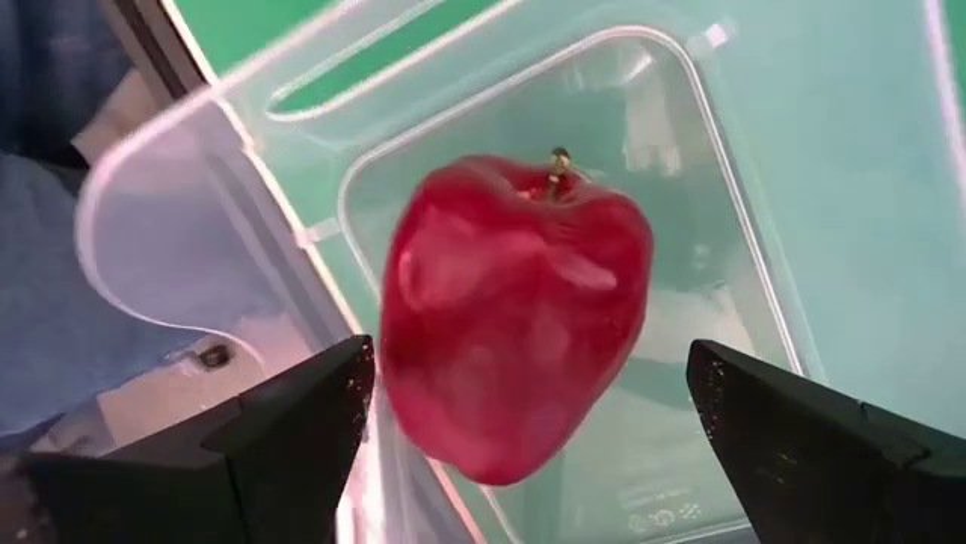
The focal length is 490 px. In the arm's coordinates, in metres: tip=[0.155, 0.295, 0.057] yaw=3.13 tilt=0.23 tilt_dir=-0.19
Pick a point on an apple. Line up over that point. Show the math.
Apple: at (513, 309)
Spot straight below the gripper: (537, 360)
Offset right in the image ≈ -0.003 m
Offset up in the image ≈ 0.016 m
Image right, in the arm's axes = (cos(yaw), sin(yaw)) = (cos(3.13), sin(3.13)) = (-1.000, 0.012)
Image up, in the arm's axes = (-sin(yaw), cos(yaw)) = (-0.012, -1.000)
Move = offset right × image right + offset up × image up = -0.003 × (-1.000, 0.012) + 0.016 × (-0.012, -1.000) = (0.003, -0.016) m
Target = tip + move = (0.155, 0.295) + (0.003, -0.016) = (0.158, 0.279) m
Distance to move = √(0.003² + (-0.016)²) = 0.016 m
Lined up before moving (within 0.02 m)? 0.016 < 0.02, so yes
